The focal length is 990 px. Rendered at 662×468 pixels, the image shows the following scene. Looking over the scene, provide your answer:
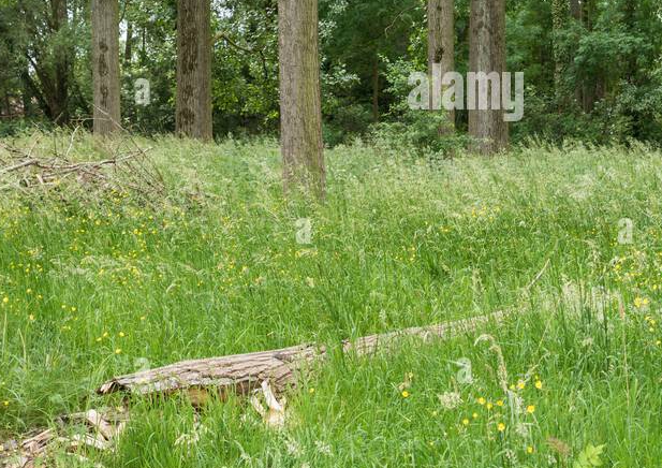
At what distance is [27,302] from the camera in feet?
23.1

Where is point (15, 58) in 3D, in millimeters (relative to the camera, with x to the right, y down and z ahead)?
(-10460, -5932, 34521)

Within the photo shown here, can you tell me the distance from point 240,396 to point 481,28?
14526 millimetres

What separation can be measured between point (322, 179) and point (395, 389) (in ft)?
21.5

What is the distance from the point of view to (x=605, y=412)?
4446mm

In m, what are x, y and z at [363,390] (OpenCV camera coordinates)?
(0.17, 0.79, 5.17)

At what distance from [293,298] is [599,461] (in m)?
3.39

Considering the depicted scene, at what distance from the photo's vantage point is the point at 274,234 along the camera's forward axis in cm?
909

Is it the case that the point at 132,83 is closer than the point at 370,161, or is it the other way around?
the point at 370,161

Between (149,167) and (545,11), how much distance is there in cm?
2674

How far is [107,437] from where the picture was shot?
16.3 feet

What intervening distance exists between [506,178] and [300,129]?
2.50 metres

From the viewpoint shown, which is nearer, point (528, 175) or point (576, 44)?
point (528, 175)

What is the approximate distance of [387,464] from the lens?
4.27m

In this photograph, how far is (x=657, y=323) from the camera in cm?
551

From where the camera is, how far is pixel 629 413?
14.6 feet

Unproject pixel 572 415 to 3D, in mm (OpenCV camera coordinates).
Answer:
(1095, 825, 4484)

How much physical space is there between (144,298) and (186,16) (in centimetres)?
1269

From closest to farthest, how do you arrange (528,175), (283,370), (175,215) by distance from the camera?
(283,370), (175,215), (528,175)

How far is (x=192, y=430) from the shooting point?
4.80 meters

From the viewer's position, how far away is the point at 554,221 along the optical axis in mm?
9274

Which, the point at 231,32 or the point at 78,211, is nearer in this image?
the point at 78,211

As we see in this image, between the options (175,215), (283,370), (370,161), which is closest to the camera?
(283,370)
